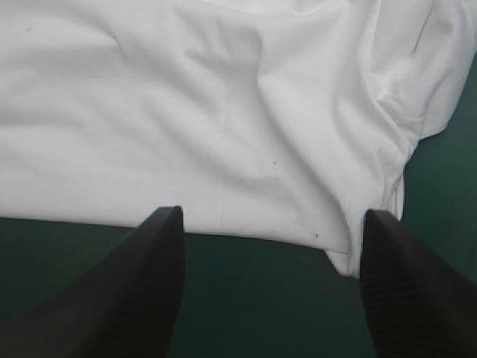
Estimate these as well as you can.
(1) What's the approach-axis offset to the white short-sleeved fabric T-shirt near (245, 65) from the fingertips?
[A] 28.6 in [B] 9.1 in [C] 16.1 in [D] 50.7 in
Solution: B
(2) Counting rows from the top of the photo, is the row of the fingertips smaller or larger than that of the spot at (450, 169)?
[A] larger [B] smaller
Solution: A
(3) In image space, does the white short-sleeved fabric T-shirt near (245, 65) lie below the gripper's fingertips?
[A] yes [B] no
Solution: B
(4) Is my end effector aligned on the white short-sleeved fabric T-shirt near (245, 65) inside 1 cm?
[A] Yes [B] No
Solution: B
